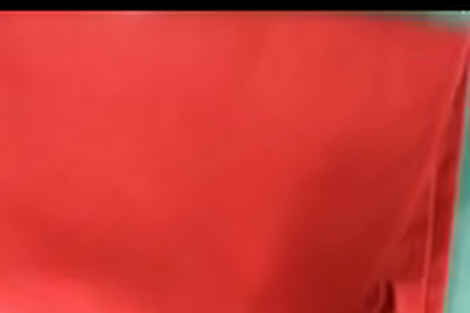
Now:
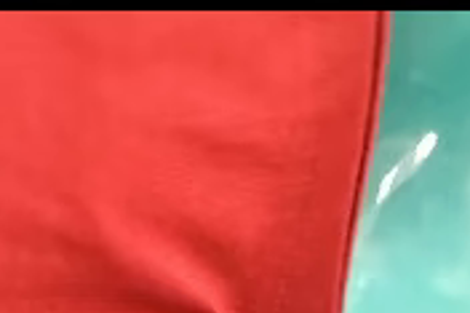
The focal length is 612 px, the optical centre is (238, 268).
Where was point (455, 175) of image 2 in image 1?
out of view
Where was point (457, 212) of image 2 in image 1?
out of view
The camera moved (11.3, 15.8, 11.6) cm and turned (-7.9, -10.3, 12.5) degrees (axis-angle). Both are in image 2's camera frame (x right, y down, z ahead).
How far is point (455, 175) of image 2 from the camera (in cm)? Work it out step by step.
In image 1: out of view, so can't triangulate
Estimated depth ≈ 20.6 cm
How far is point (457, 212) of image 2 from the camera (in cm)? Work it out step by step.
In image 1: out of view, so can't triangulate
Estimated depth ≈ 21.5 cm
